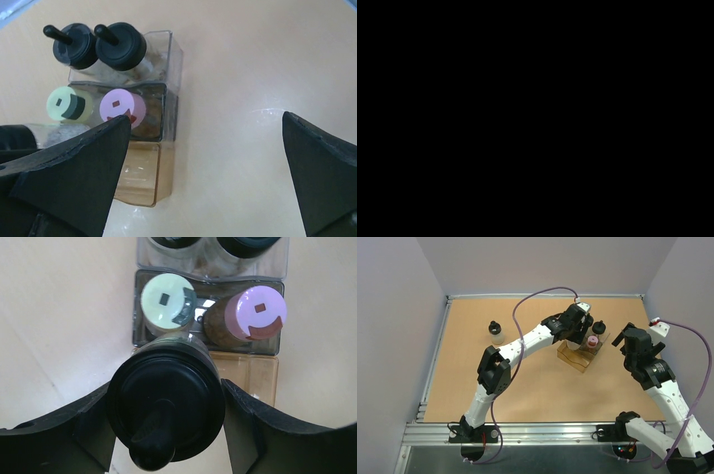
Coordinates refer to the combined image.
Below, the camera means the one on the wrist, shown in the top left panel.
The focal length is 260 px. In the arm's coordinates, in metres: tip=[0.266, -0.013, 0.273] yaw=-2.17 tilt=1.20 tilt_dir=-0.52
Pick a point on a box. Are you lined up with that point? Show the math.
Box: pixel (136, 174)
Spot straight below the gripper: (249, 152)
Gap right in the image ≈ -0.173 m
Gap up in the image ≈ -0.029 m
Image right, in the arm's axes = (cos(yaw), sin(yaw)) = (cos(-2.17), sin(-2.17)) = (-0.564, -0.826)
Image up, in the arm's axes = (-sin(yaw), cos(yaw)) = (0.826, -0.564)
Move = gap right × image right + gap up × image up = -0.173 × (-0.564, -0.826) + (-0.029) × (0.826, -0.564) = (0.074, 0.159) m
Target = tip + move = (0.266, -0.013) + (0.074, 0.159) = (0.340, 0.146) m
Distance to move = √(0.074² + 0.159²) = 0.175 m
Lined up (within 0.02 m)? 0.175 ≥ 0.02, so no
